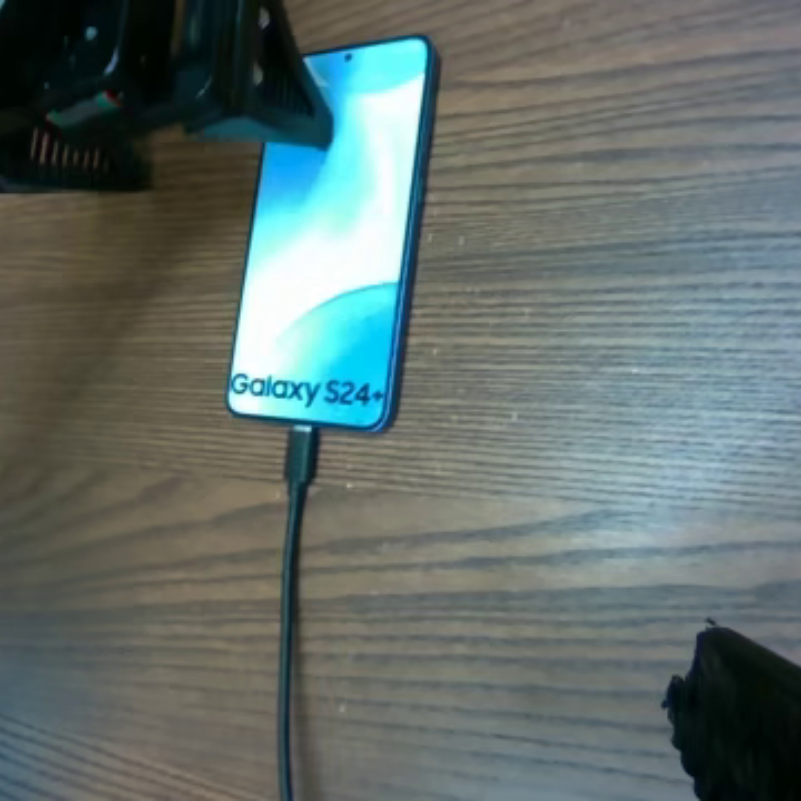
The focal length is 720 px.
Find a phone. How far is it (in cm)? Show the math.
Pixel: (325, 308)
Opposite edges: (309, 423), (357, 48)
Apparent size = sqrt((357 - 309)^2 + (423 - 48)^2) = 378 px
Actual size ≈ 15.5 cm
Distance = focal length * actual size / apparent size = 720 * 15.5 / 378 = 29.5 cm
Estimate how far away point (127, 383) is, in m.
0.339
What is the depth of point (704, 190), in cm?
23.8
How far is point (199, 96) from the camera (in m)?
0.222
